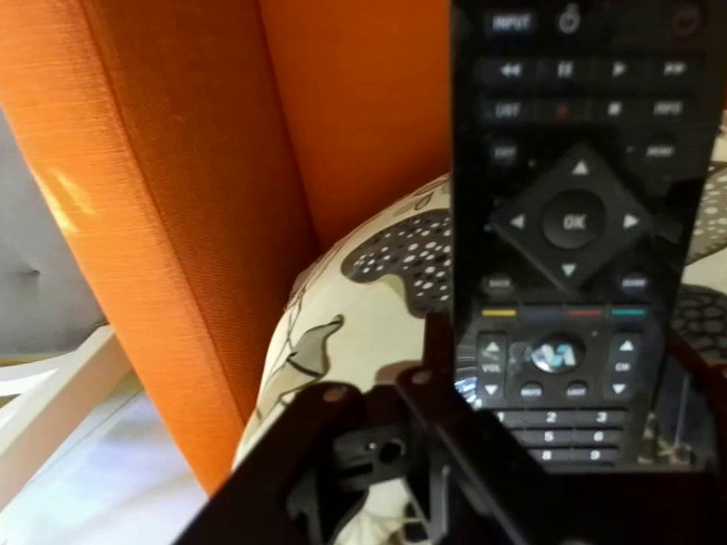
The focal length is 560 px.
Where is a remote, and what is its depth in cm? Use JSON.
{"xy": [590, 82], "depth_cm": 11.2}
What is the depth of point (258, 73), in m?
0.496
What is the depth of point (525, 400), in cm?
15.2
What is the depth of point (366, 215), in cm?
56.0
